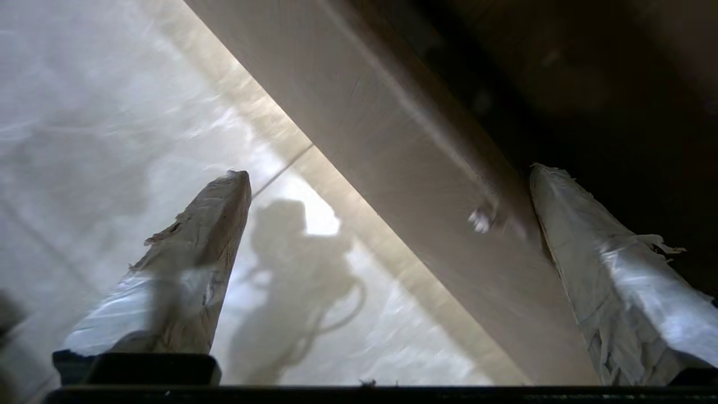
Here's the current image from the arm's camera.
### Work out how far point <172, 194> is from the camera's viewpoint. (Unit: centimeters) Digits only.
50.3

### Estimate the distance between the camera and point <47, 81>. (Unit: centimeters) Digits only.
48.3

### From the viewpoint of this shot, is point <153, 108> under 20 cm away?
no

### If I'm looking through this camera, how far away is point <78, 191> in centimeters? Digits only.
49.6

### Between point <60, 19> and point <78, 191>, how far is it in centimeters? Digits only.
22.9

